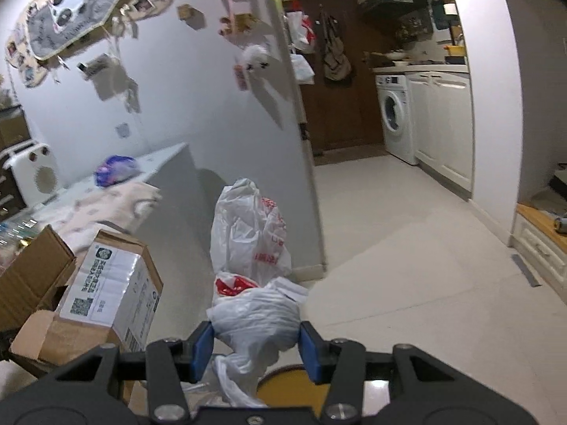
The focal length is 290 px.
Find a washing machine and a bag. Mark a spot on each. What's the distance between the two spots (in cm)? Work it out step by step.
Washing machine: at (390, 86), depth: about 212.2 cm
Bag: at (248, 235), depth: about 16.2 cm
Offset across the image: about 192.0 cm
Depth offset = 212.2 - 16.2 = 196.0 cm
Distance = sqrt(offset across the image^2 + depth offset^2) = sqrt(192.0^2 + 196.0^2) = 274.4 cm
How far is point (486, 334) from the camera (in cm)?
82.8
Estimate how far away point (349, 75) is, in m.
2.558
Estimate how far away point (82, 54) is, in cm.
82.0
